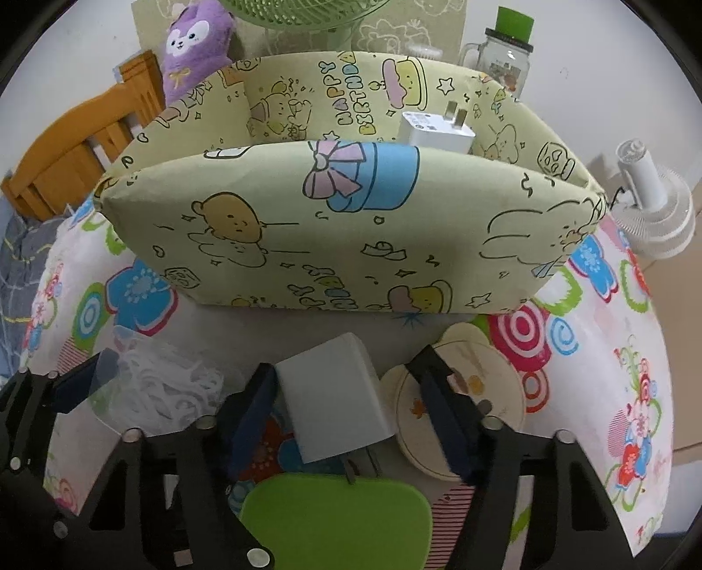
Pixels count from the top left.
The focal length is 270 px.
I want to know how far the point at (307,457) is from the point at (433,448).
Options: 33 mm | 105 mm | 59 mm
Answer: 59 mm
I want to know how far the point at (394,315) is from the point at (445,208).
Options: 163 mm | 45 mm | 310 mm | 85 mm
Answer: 85 mm
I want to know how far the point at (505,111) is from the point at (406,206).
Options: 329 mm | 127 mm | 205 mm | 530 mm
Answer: 127 mm
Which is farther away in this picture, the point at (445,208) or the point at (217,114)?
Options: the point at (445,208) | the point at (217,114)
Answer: the point at (217,114)
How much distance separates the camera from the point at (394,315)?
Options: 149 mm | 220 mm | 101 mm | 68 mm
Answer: 149 mm
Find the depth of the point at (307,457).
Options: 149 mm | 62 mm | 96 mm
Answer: 96 mm
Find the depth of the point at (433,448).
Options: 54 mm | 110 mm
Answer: 110 mm
